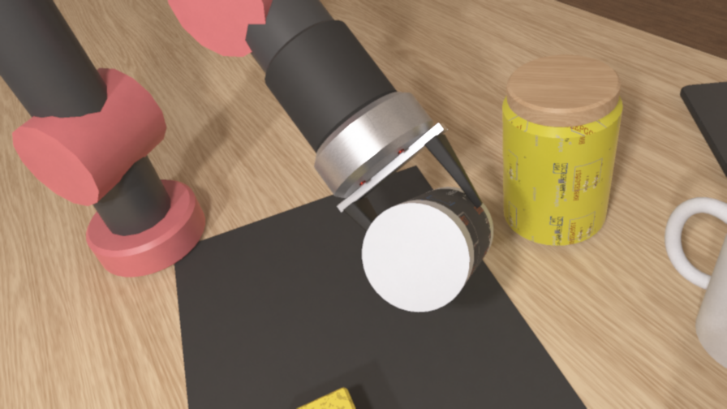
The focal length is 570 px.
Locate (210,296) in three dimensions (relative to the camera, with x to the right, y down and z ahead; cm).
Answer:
(-13.1, 7.9, 48.7)

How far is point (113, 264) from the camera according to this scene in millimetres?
509

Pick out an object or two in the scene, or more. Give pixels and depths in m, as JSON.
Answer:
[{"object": "jar", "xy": [559, 148], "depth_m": 0.392}, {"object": "bottle", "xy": [427, 248], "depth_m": 0.314}]

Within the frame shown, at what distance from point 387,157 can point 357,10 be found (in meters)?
0.582

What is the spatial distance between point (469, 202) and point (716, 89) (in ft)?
1.190

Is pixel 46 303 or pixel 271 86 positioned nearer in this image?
pixel 271 86

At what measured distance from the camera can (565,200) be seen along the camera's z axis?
1.389 feet

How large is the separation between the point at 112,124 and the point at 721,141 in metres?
0.521

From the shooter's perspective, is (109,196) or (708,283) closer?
(708,283)

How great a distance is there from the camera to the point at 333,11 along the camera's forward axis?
2.916 feet

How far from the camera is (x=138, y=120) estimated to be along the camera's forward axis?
467 mm

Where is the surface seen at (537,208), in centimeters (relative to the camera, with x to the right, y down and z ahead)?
(13.4, 0.3, 43.7)

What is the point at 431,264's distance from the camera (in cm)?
31.5

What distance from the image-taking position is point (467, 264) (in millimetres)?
307

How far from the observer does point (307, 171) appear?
595 mm

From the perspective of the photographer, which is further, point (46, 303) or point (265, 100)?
point (265, 100)

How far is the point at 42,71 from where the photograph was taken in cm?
41.0

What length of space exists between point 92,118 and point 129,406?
0.219 m
